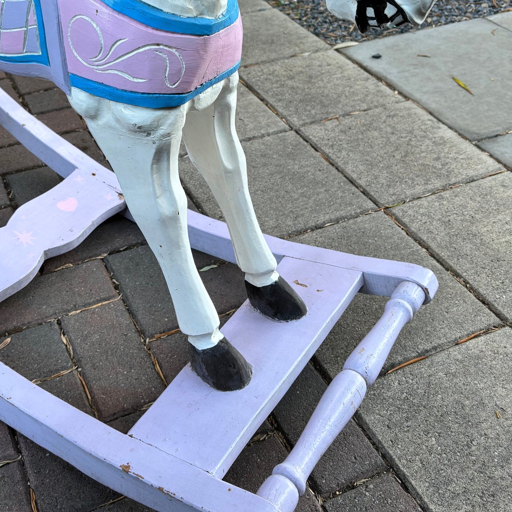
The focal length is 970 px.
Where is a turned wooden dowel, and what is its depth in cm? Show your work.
Position in the image: (341, 399)
Opposite edges: (274, 504), (416, 285)
Span in the image = sqrt((416 - 274)^2 + (504 - 285)^2) = 261 px
True span ≈ 30.8 cm
Distance from the camera = focal length * true span / span in the image = 970 * 30.8 / 261 = 114.5 cm
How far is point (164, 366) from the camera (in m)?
1.341
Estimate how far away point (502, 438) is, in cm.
122.8
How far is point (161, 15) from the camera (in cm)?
100.8
